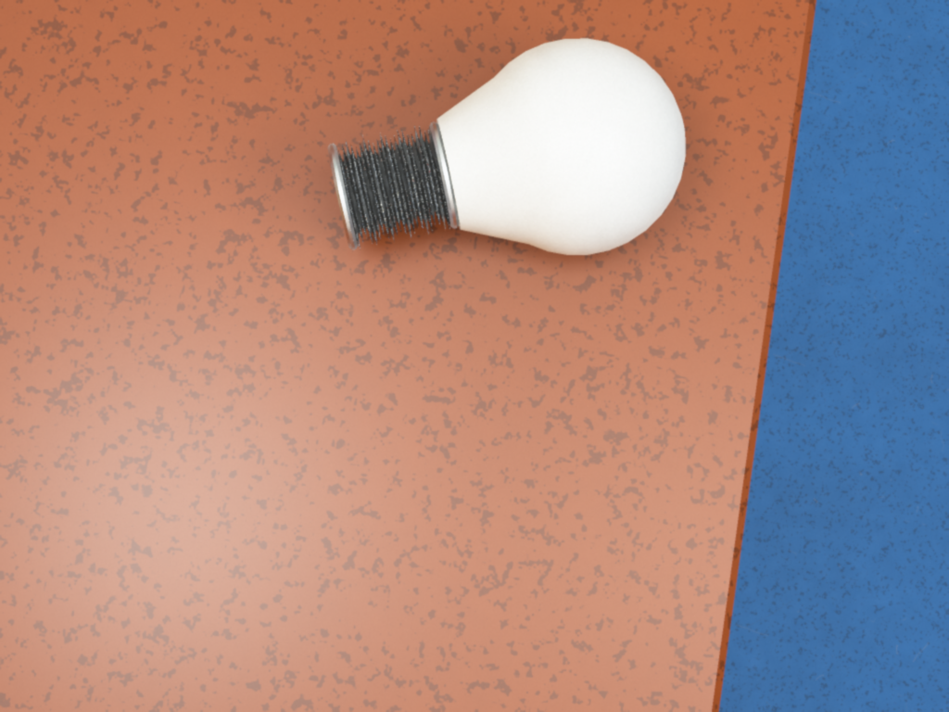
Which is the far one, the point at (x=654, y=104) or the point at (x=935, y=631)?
The point at (x=935, y=631).
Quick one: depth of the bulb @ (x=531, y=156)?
About 46.0 centimeters.
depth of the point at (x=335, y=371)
About 50.1 centimeters.
